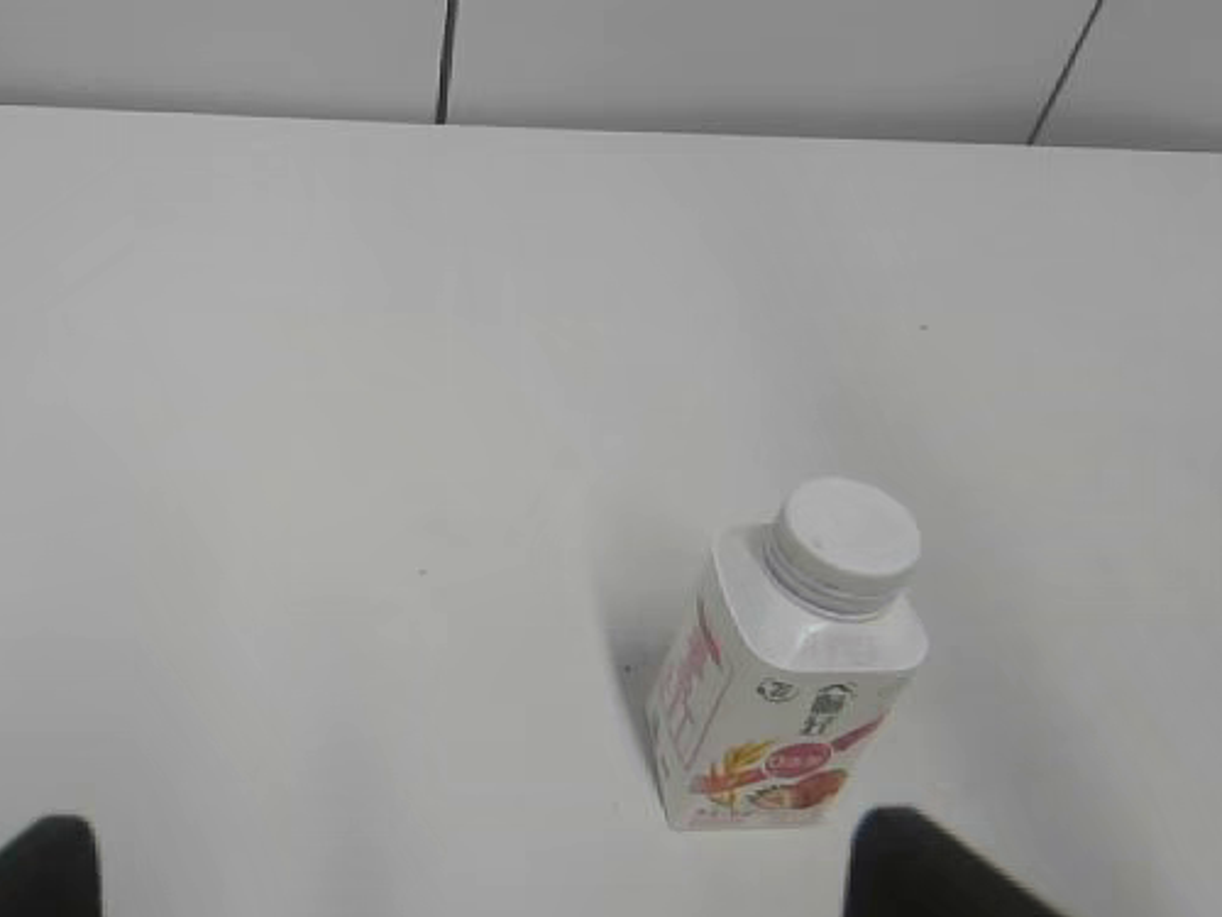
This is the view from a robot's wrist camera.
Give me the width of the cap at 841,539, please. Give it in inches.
Approximately 1.5 inches.
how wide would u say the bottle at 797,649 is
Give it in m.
Approximately 0.063 metres.
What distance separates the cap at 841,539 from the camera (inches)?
Approximately 13.3 inches.
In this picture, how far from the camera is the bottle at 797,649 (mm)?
Approximately 343 millimetres.
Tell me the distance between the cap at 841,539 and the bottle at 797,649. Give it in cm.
Approximately 3.4 centimetres.
